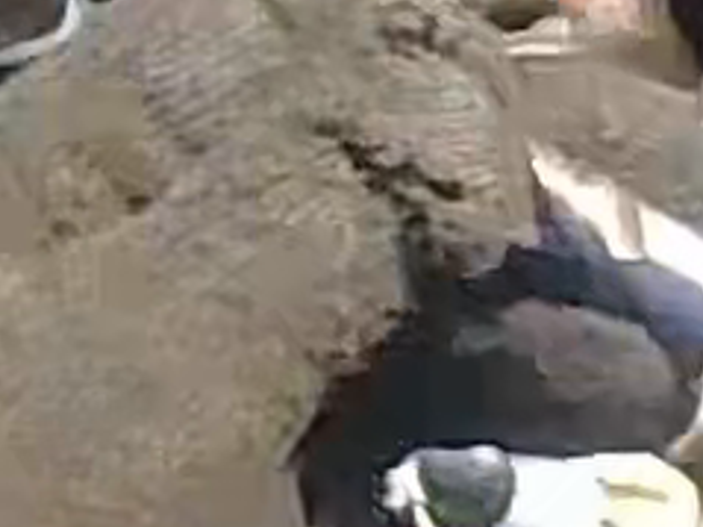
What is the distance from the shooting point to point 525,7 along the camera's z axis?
28.5cm

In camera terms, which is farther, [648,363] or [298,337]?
[648,363]

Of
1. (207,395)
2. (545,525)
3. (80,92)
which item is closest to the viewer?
(207,395)

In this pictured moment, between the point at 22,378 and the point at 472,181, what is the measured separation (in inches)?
2.35

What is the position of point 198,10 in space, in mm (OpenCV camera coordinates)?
(-20, -33, 282)

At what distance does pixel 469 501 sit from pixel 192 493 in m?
0.282

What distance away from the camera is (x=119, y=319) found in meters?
0.260

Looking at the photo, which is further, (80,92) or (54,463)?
(80,92)

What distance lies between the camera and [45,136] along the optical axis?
281mm

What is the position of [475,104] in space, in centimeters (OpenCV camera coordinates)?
(1.5, -1.9, 26.2)

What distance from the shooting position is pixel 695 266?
27.8 cm

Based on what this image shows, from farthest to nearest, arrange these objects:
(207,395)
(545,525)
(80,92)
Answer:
(545,525), (80,92), (207,395)

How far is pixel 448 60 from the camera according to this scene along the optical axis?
0.863 feet

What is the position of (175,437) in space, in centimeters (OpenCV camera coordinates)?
(-2.1, 2.1, 25.4)

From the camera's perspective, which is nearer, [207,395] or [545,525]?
[207,395]

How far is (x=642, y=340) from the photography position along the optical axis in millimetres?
287

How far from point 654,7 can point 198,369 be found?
1.095ft

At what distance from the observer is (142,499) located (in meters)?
0.254

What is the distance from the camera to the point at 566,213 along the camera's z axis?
280mm

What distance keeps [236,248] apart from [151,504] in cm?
3.2

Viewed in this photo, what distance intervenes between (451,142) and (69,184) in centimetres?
5.4

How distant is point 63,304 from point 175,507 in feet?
0.097

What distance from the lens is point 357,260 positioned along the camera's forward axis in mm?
262
